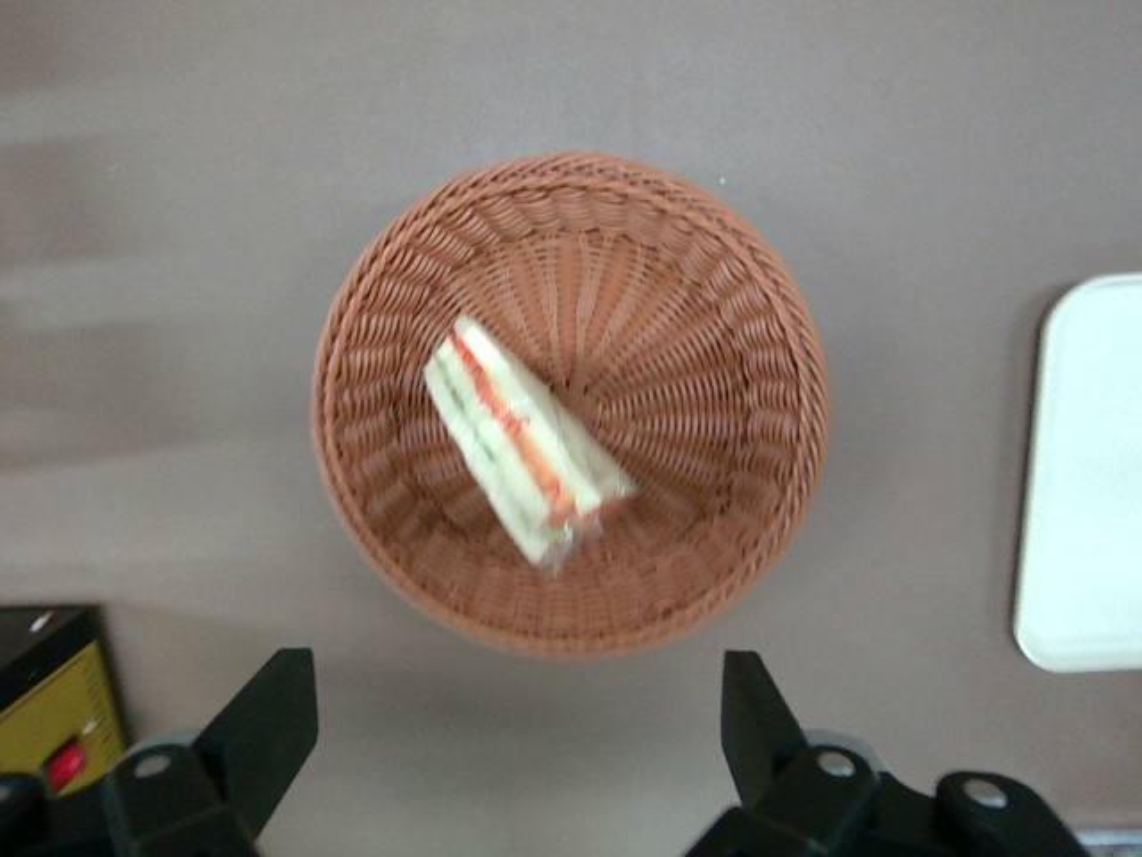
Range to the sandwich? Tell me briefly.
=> It's 0.351 m away.
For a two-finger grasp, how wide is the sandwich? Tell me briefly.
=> Around 0.060 m across.
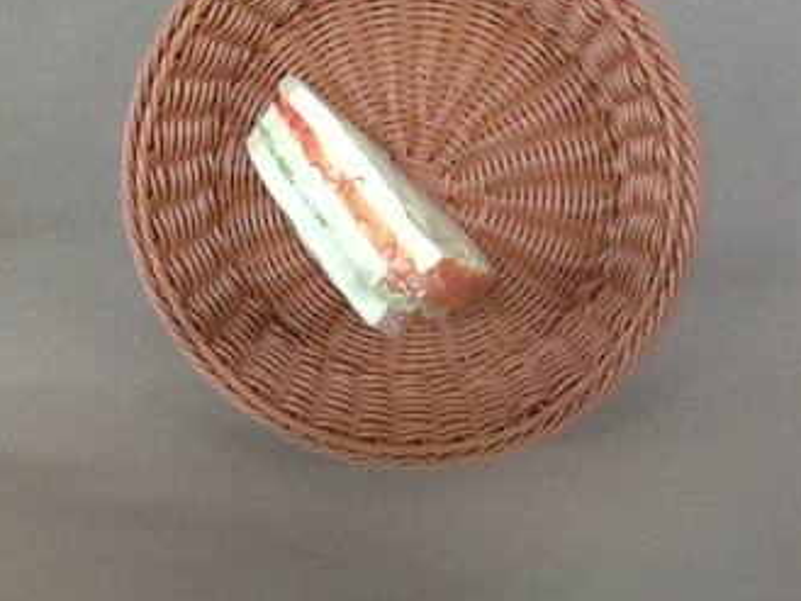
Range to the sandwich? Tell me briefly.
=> It's 0.434 m away.
